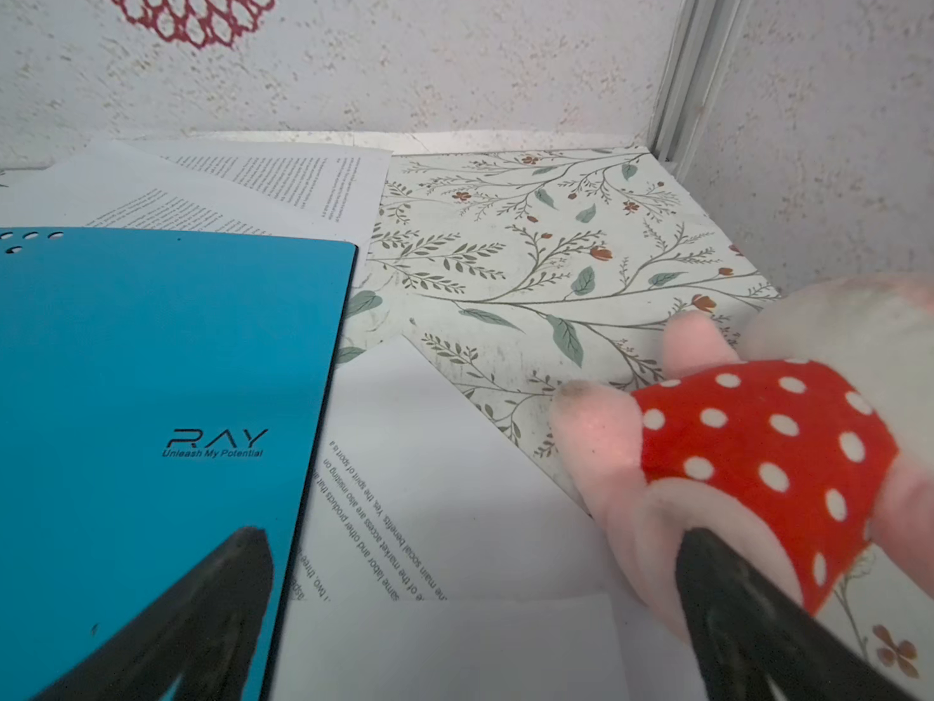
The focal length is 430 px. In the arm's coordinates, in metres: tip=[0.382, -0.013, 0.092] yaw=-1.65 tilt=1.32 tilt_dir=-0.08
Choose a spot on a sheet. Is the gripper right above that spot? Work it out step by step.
Sheet: at (457, 649)
Going straight down, the gripper lands at: (472, 652)
Gap right in the picture ≈ -0.005 m
Gap up in the picture ≈ 0.001 m
Picture right, in the arm's axes = (cos(yaw), sin(yaw)) = (cos(-1.65), sin(-1.65)) = (-0.079, -0.997)
Picture up, in the arm's axes = (-sin(yaw), cos(yaw)) = (0.997, -0.079)
Move = gap right × picture right + gap up × picture up = -0.005 × (-0.079, -0.997) + 0.001 × (0.997, -0.079) = (0.001, 0.005) m
New position = tip + move = (0.382, -0.013) + (0.001, 0.005) = (0.383, -0.008) m
Length of the move = √(0.001² + 0.005²) = 0.005 m
Lined up (within 0.02 m)? 0.005 < 0.02, so yes
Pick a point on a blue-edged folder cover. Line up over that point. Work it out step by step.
Blue-edged folder cover: at (101, 374)
Going straight down, the gripper lands at: (472, 652)
Gap right in the picture ≈ -0.188 m
Gap up in the picture ≈ 0.104 m
Picture right, in the arm's axes = (cos(yaw), sin(yaw)) = (cos(-1.65), sin(-1.65)) = (-0.079, -0.997)
Picture up, in the arm's axes = (-sin(yaw), cos(yaw)) = (0.997, -0.079)
Move = gap right × picture right + gap up × picture up = -0.188 × (-0.079, -0.997) + 0.104 × (0.997, -0.079) = (0.119, 0.179) m
New position = tip + move = (0.382, -0.013) + (0.119, 0.179) = (0.501, 0.166) m
Length of the move = √(0.119² + 0.179²) = 0.215 m
Lined up to begin with (within 0.02 m)? 0.215 ≥ 0.02, so no
